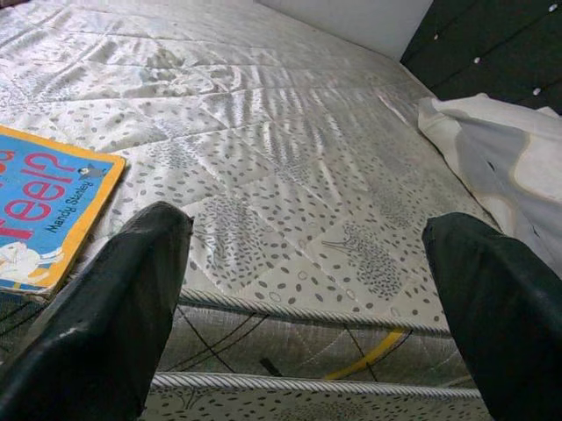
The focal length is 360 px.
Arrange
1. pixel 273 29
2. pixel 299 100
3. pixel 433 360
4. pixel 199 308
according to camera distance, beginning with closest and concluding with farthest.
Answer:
pixel 199 308 → pixel 433 360 → pixel 299 100 → pixel 273 29

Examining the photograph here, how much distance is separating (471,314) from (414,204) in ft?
1.644

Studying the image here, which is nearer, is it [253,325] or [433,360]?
[253,325]

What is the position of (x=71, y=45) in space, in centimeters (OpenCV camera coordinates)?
(-30.8, -23.6, 50.8)

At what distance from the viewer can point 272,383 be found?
0.305 m

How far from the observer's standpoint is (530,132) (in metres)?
0.647

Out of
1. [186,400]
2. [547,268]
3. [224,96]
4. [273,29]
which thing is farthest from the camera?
[273,29]

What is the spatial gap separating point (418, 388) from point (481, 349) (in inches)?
13.61

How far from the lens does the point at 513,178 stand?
2.024 feet

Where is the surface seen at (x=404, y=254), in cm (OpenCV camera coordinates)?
(14.7, 5.8, 43.1)

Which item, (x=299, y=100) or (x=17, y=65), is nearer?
(x=17, y=65)

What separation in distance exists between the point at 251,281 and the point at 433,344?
0.639ft

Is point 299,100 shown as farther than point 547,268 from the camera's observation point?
Yes

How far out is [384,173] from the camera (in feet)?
1.967

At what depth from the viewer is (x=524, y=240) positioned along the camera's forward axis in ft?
1.899

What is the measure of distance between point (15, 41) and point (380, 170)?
21.78 inches

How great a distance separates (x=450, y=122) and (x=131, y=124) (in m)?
0.666

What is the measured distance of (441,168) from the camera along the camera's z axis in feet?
2.445

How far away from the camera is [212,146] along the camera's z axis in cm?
44.6

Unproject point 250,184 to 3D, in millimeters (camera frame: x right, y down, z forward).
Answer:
(-39, -27, 414)

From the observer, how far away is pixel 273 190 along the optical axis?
1.389 feet

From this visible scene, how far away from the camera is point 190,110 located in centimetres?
49.3

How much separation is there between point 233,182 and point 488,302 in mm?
349
